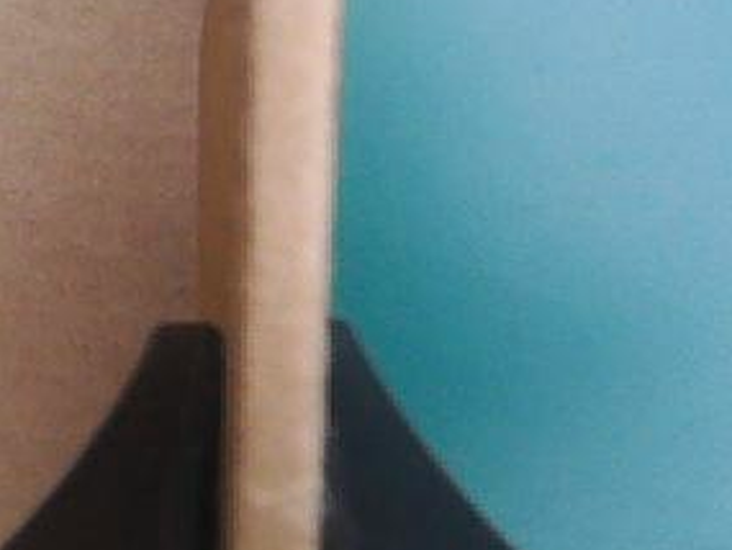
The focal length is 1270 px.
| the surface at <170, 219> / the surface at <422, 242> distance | 0.035m |
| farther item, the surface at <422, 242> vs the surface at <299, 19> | The surface at <422, 242> |
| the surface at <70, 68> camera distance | 0.165m |
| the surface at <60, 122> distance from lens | 0.166m |
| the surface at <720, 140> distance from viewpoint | 0.176m |
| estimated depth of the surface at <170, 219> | 0.169m |
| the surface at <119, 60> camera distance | 0.165m |
